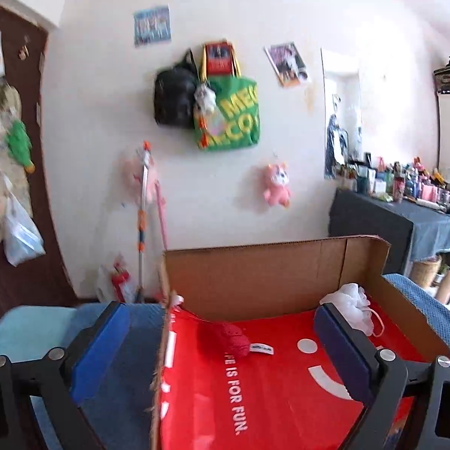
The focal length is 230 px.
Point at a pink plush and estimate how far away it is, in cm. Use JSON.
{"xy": [278, 192], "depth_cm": 122.8}
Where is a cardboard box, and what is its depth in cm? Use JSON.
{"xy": [259, 281], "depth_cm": 34.1}
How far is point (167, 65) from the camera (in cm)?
97.1
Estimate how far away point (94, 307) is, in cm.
39.3
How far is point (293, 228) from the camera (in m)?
1.40
